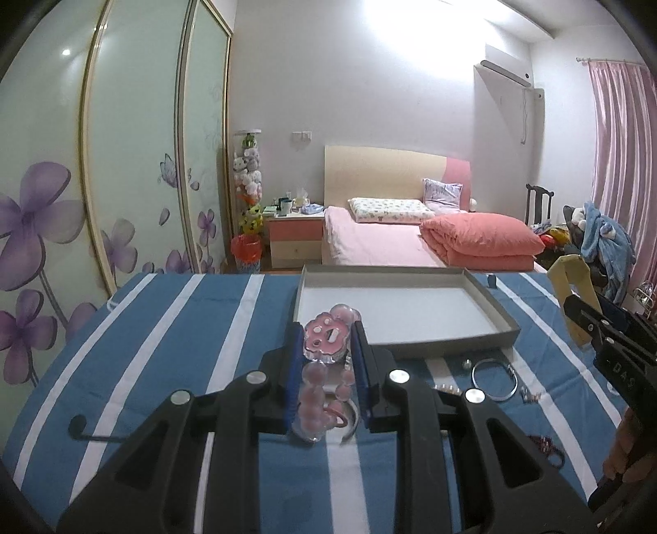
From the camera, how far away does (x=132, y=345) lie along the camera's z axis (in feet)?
0.912

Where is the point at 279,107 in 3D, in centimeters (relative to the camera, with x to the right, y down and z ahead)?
(-42.4, -140.7, 185.9)

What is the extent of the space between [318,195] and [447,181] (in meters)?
1.257

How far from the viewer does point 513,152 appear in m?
2.089

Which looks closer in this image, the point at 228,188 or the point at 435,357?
the point at 435,357

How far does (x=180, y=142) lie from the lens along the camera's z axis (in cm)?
116.0

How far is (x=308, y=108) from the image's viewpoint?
6.184ft

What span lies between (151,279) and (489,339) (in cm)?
63.1

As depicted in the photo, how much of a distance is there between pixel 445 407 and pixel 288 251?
204.3cm

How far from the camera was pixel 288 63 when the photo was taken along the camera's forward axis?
5.506ft

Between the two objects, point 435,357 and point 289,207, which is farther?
point 289,207

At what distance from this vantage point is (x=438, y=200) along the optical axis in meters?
2.100

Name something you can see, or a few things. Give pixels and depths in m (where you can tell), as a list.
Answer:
- pink bead bracelet (324, 369)
- bed (391, 242): 1.517 m
- grey tray (451, 345): 0.279 m

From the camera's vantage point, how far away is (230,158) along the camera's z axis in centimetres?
198.2

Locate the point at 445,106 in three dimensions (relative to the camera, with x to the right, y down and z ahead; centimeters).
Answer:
(114.7, -157.8, 189.9)

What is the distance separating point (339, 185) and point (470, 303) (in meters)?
1.905

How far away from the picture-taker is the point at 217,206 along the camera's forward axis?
1.896 meters

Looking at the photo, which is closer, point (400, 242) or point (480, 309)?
point (480, 309)
